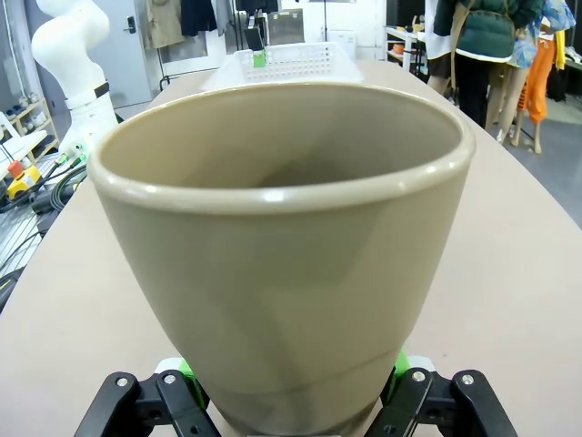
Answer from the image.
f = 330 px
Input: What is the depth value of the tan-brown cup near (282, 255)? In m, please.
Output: 0.048
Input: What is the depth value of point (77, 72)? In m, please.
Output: 0.557
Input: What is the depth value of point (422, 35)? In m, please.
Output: 2.180
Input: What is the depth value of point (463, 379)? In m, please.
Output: 0.086
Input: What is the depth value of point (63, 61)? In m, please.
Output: 0.515
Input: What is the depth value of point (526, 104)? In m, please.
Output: 2.044
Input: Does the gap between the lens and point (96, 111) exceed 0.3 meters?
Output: yes
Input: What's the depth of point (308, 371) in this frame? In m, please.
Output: 0.068
